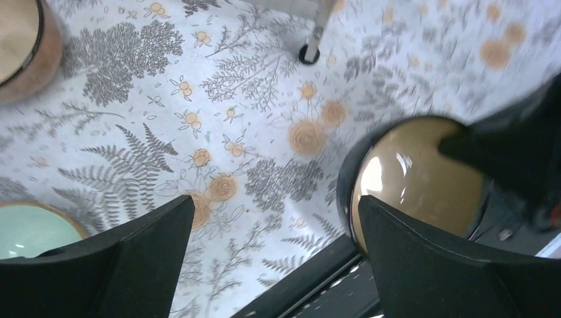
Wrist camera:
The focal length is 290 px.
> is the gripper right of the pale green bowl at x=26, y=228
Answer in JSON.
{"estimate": true}
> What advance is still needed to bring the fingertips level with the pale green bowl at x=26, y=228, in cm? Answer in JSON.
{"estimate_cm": 2.5}
